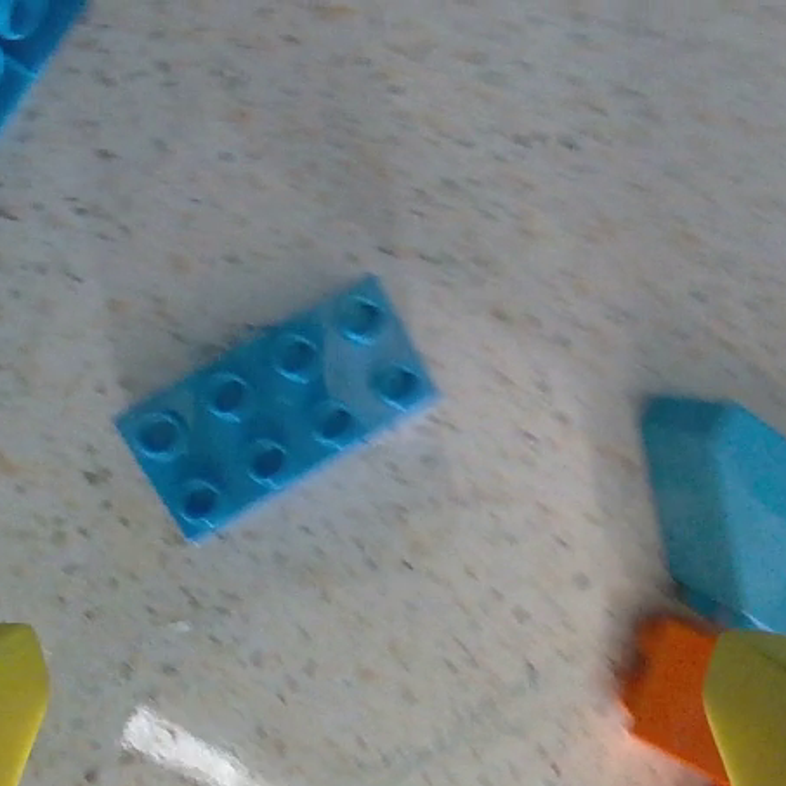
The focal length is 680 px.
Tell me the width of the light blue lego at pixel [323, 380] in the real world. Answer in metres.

~0.030 m.

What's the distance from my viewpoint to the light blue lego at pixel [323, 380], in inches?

~5.6 in.

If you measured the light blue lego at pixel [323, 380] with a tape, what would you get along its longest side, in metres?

~0.062 m.

